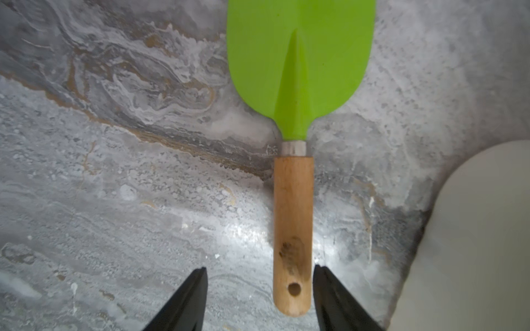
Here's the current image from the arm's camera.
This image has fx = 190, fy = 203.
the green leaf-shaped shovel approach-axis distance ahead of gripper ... 43 mm
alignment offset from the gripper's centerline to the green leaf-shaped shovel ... 19 mm to the right, 98 mm up
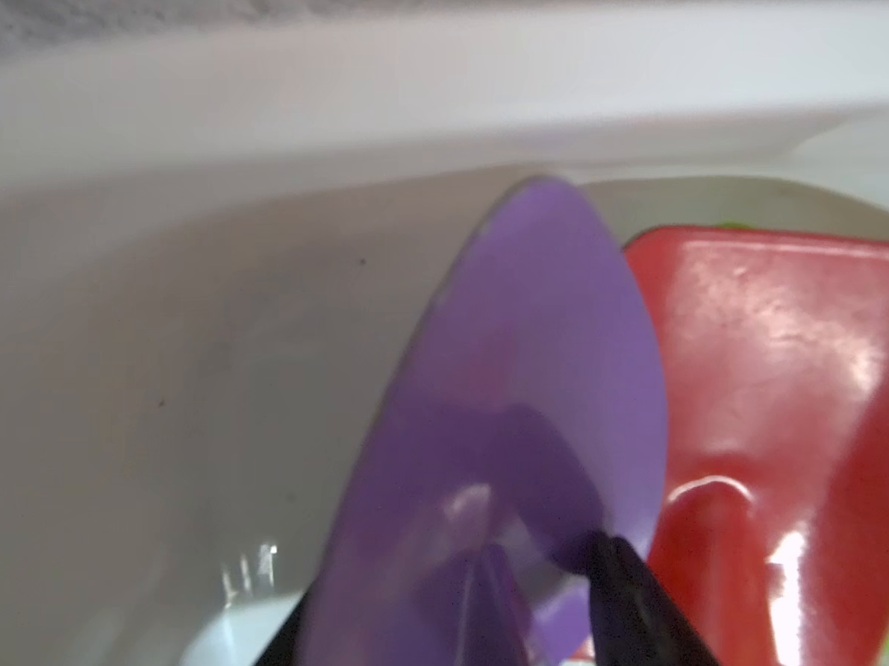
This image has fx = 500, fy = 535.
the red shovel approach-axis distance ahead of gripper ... 11 mm
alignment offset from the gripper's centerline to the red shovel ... 63 mm to the right, 37 mm up
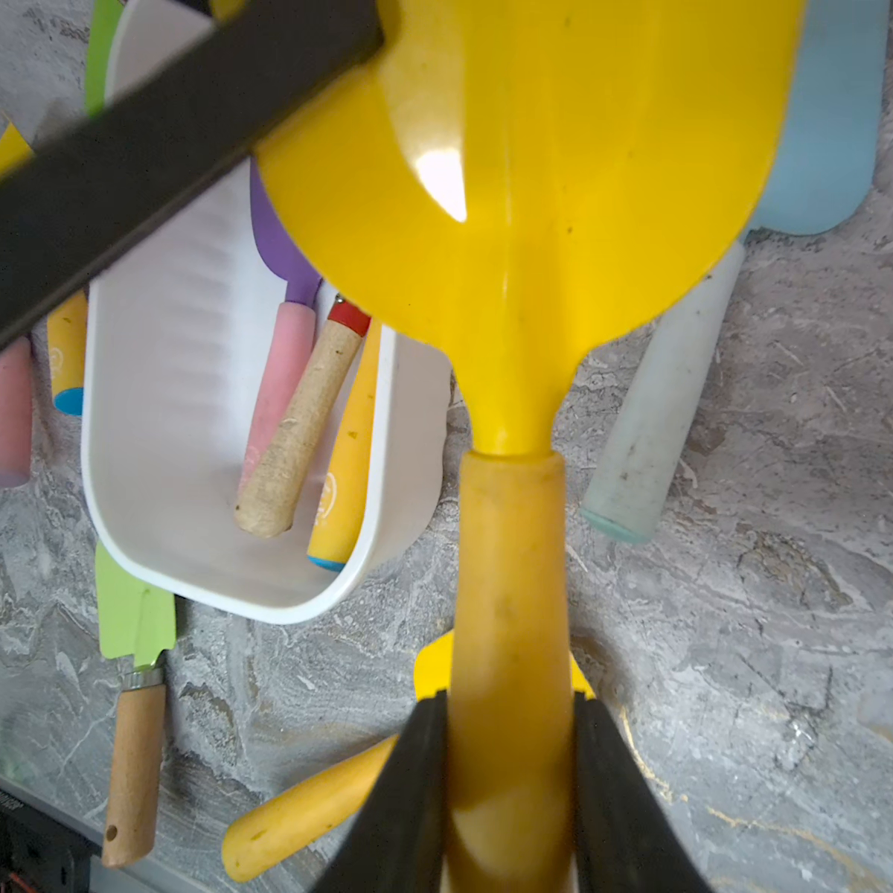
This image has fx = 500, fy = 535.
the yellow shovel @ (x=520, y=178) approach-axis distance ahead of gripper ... 23 mm
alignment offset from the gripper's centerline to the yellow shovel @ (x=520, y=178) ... 0 mm to the right, 87 mm up
